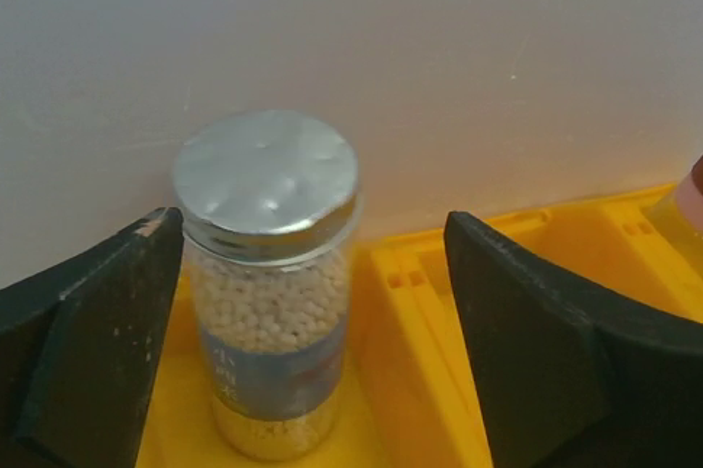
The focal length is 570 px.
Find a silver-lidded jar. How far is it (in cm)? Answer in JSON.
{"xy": [265, 178], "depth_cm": 16.8}
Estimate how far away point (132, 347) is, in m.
0.113
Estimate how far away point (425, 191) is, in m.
0.300
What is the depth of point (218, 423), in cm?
24.8
